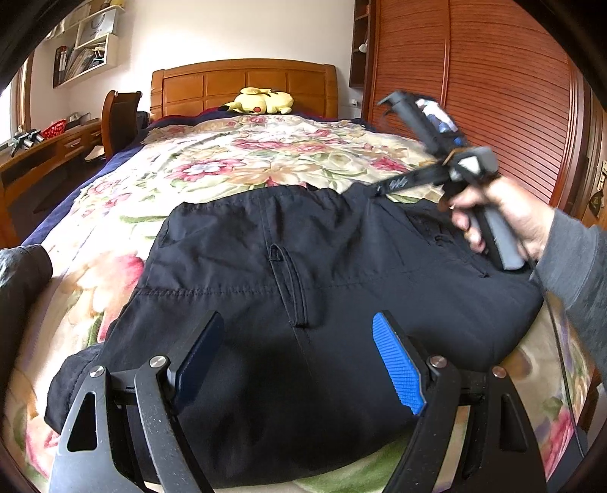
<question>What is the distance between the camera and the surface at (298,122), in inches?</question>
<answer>around 46.8 inches</answer>
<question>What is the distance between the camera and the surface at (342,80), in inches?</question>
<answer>around 58.0 inches</answer>
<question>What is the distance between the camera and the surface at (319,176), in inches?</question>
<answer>around 19.0 inches</answer>
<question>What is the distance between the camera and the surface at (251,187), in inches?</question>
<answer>around 16.5 inches</answer>
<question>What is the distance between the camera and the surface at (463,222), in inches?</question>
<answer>around 6.0 inches</answer>
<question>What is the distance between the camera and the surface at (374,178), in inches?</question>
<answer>around 19.7 inches</answer>
